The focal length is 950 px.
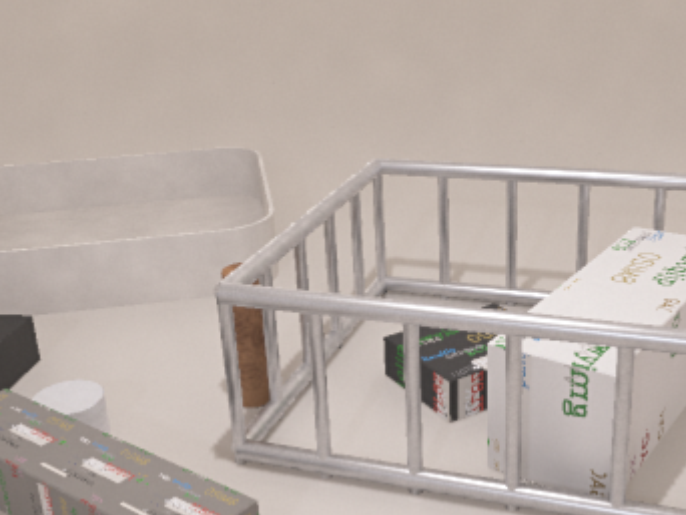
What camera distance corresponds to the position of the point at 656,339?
40.7cm

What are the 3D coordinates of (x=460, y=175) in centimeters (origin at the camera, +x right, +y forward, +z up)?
(8.3, 67.1, 5.8)

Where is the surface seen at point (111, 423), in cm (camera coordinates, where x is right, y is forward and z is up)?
(-13.9, 57.1, -10.0)

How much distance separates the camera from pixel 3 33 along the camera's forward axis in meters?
2.416

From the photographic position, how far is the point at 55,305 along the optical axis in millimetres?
728

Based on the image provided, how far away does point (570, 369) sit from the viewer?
452mm

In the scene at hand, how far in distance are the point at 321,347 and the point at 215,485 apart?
8.5cm

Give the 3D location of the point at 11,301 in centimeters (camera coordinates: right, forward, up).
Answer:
(-25.1, 72.3, -3.3)

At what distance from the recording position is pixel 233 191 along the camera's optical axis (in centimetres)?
98.4

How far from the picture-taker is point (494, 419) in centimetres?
49.0

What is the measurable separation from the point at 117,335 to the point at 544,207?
1.408 ft

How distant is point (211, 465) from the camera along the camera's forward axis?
522 millimetres

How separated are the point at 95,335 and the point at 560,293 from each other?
343 mm

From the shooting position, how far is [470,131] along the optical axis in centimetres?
119.9

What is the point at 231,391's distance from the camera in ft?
1.656
